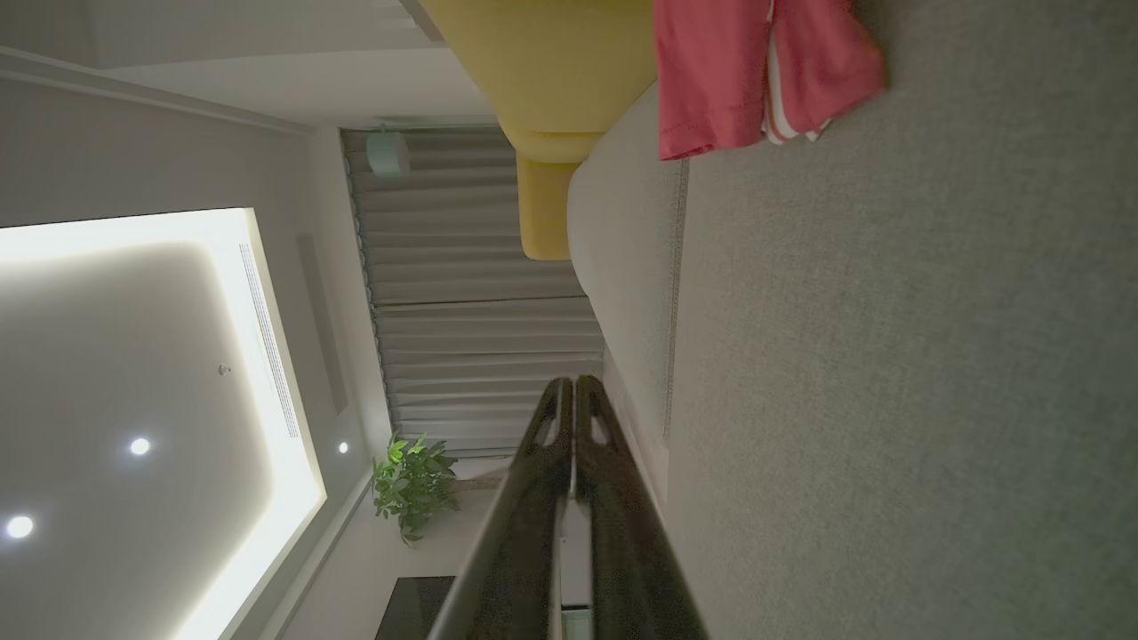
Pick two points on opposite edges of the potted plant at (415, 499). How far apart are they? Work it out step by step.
Actual size ≈ 69.1 cm
Endpoints: (411, 445), (418, 540)
Apparent size = √((418 - 411)² + (540 - 445)²) = 95 px
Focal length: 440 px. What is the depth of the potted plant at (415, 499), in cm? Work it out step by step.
Distance = focal length × actual size / apparent size = 440 × 69.1 / 95 = 320.0 cm
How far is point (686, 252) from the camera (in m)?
0.38
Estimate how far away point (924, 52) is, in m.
0.13
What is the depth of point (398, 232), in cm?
343.5
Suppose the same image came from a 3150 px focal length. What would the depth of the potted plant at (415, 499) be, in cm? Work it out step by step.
Distance = focal length × actual size / apparent size = 3150 × 69.1 / 95 = 2291.2 cm
